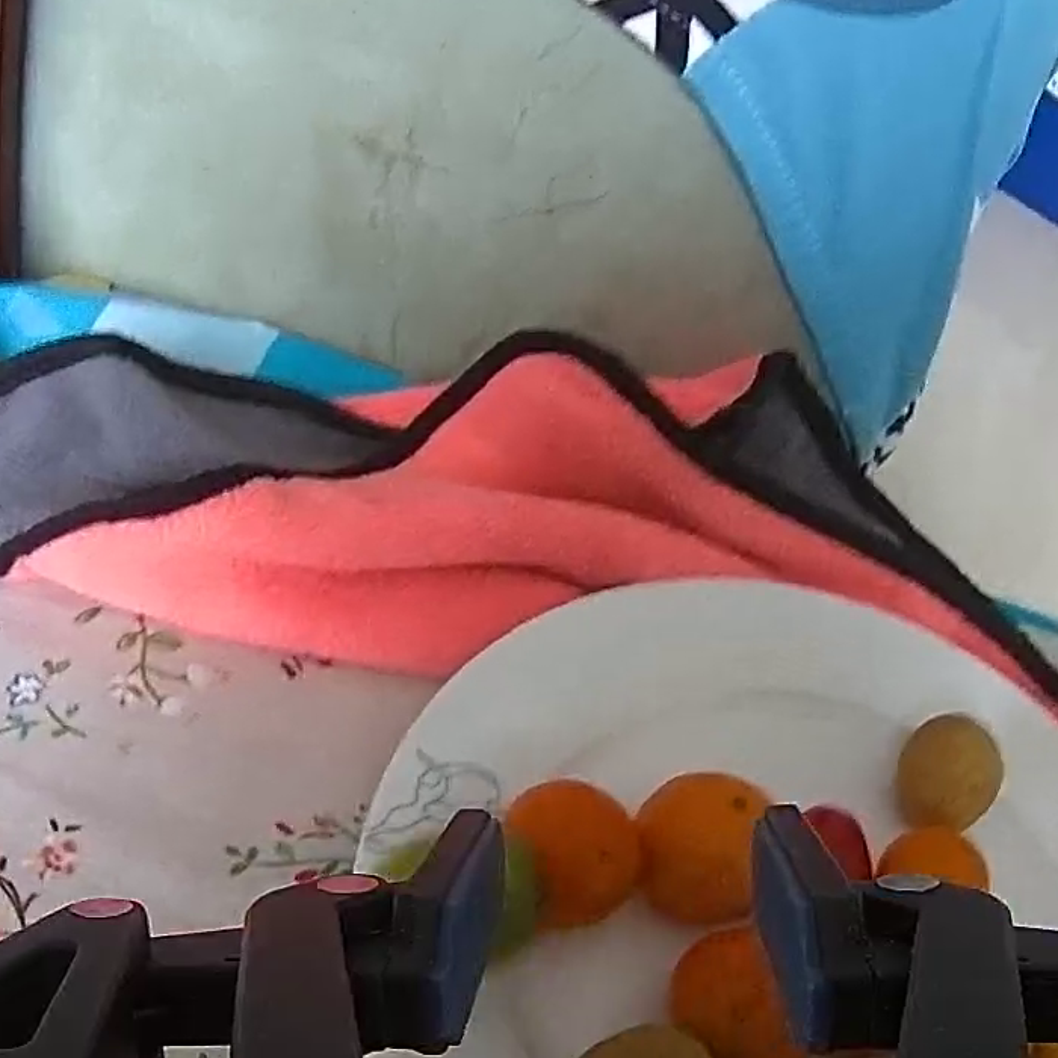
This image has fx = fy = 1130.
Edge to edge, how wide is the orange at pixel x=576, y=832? About 2.2 centimeters
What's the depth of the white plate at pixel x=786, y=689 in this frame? About 28.3 centimeters
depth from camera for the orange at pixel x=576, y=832 About 21.6 centimeters
